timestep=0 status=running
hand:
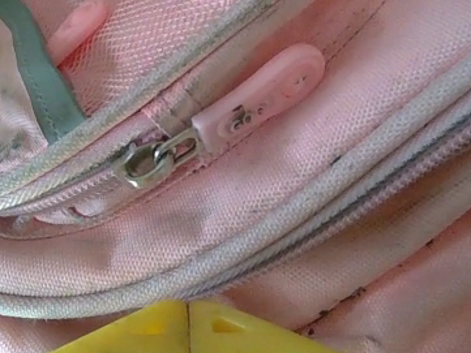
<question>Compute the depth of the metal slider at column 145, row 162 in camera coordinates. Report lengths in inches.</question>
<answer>Around 3.7 inches.</answer>
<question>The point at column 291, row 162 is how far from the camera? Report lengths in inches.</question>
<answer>3.4 inches from the camera.</answer>
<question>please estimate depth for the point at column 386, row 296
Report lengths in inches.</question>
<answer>It's about 3.9 inches away.</answer>
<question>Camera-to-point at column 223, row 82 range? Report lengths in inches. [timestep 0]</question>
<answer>3.5 inches from the camera.</answer>
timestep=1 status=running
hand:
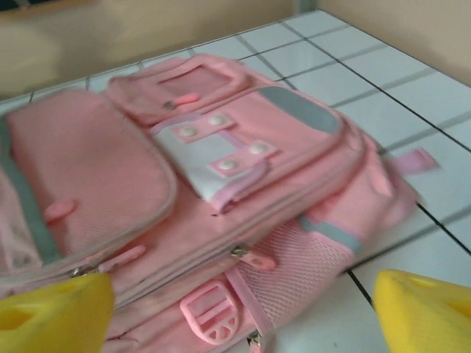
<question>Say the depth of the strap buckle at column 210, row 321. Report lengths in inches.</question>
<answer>I'd estimate 7.5 inches.</answer>
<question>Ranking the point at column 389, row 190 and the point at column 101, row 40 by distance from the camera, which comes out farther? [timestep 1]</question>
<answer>The point at column 101, row 40 sits farther back.</answer>
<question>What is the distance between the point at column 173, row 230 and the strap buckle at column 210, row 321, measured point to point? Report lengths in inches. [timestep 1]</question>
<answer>Close to 2.6 inches.</answer>
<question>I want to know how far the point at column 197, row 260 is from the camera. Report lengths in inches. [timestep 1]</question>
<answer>About 7.6 inches from the camera.</answer>
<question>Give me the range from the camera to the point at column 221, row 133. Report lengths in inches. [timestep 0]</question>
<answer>That's 3.6 inches.</answer>
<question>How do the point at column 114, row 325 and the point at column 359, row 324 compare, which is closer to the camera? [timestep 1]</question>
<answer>Closer: the point at column 114, row 325</answer>
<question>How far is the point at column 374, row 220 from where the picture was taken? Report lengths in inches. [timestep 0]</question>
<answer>The camera is 3.8 inches from the point at column 374, row 220.</answer>
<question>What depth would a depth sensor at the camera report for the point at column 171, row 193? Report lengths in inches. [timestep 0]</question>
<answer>It's about 3.9 inches away.</answer>
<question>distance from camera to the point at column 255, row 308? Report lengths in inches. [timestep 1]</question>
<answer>Estimated at 7.8 inches.</answer>
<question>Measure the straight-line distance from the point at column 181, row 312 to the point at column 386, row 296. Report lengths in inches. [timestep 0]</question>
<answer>1.5 inches or so.</answer>
